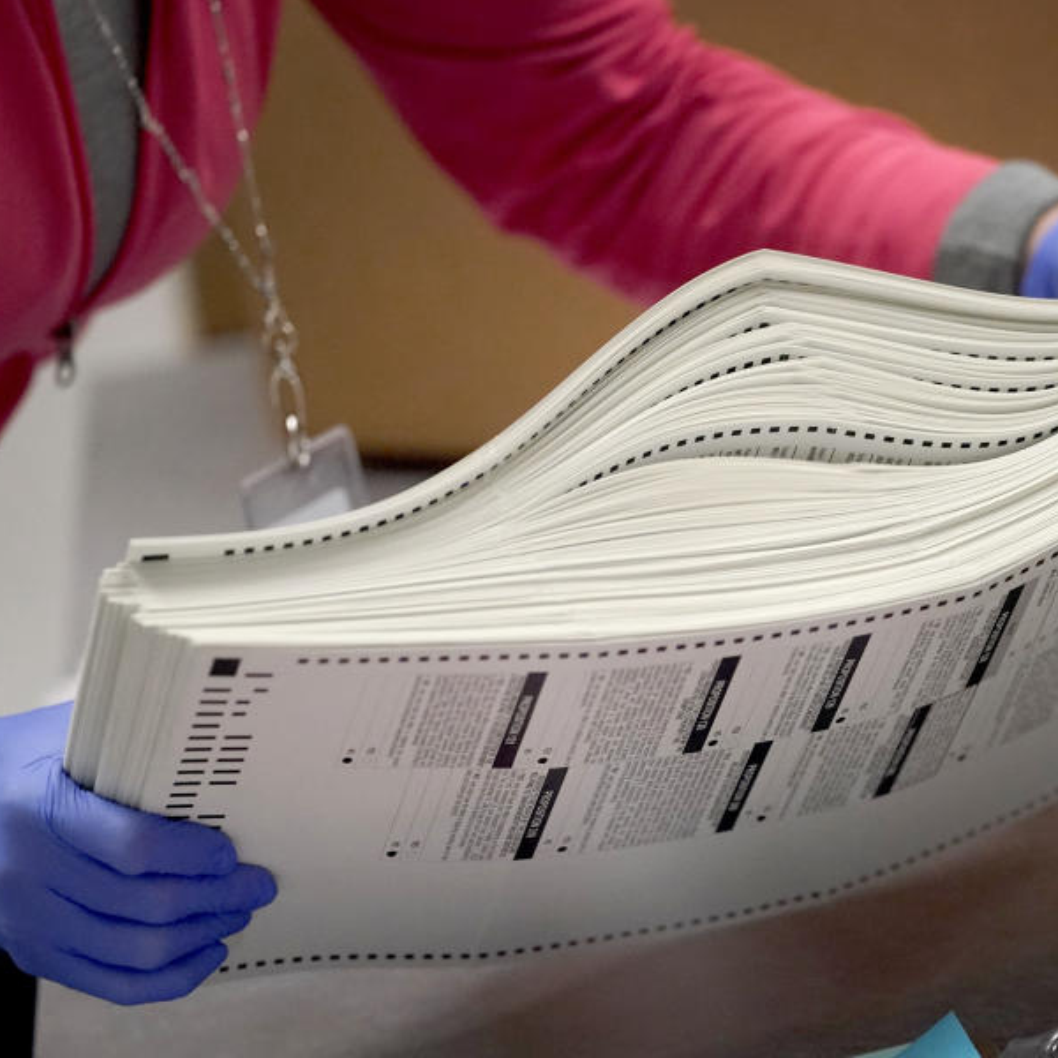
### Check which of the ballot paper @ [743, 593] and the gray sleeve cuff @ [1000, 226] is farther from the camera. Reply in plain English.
The gray sleeve cuff is deeper.

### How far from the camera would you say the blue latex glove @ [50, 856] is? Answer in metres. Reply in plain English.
Maybe 0.820 m.

